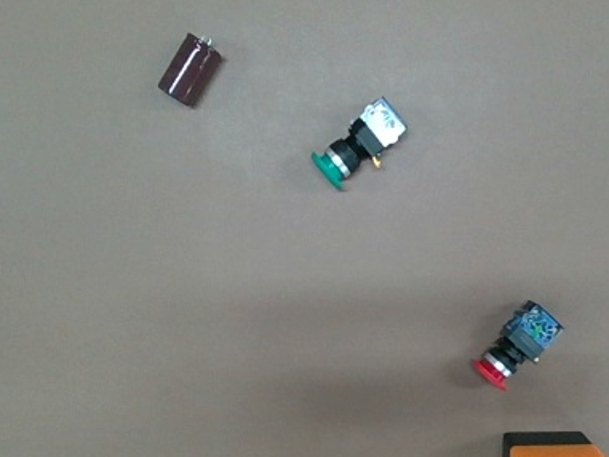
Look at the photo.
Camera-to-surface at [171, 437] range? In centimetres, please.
57.9 cm

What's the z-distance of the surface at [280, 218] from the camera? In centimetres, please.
55.2 cm

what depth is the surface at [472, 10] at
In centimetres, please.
52.2 cm

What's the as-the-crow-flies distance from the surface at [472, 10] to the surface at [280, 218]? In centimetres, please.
23.8 cm

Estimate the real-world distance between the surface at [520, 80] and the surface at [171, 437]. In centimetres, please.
44.8 cm

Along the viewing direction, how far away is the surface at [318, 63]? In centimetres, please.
53.8 cm

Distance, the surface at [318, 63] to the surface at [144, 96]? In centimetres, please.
15.1 cm

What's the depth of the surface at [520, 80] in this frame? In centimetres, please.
52.2 cm

